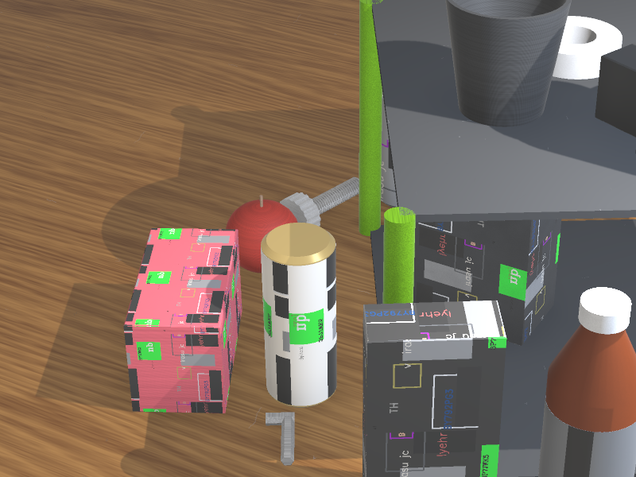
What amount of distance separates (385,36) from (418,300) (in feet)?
0.699

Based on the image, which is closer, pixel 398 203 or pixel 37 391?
pixel 398 203

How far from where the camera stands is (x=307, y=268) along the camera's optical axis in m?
0.992

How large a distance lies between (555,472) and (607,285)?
0.319m

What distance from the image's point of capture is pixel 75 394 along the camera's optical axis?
1080 millimetres

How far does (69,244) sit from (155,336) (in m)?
0.264

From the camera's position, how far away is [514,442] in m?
1.019

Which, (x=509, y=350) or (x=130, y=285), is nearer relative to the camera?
(x=509, y=350)

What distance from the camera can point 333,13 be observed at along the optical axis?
1.674m

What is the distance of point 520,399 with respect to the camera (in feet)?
3.475

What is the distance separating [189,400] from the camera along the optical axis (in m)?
1.053

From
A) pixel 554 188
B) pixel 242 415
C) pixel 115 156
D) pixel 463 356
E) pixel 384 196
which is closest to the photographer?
pixel 463 356

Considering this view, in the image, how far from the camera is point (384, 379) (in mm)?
847

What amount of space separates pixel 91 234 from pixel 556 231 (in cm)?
41.8

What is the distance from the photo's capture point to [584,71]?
1023mm

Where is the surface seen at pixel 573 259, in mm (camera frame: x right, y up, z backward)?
(217, -18, -1217)

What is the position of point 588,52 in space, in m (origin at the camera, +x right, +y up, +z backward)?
(0.193, 0.132, -1.019)
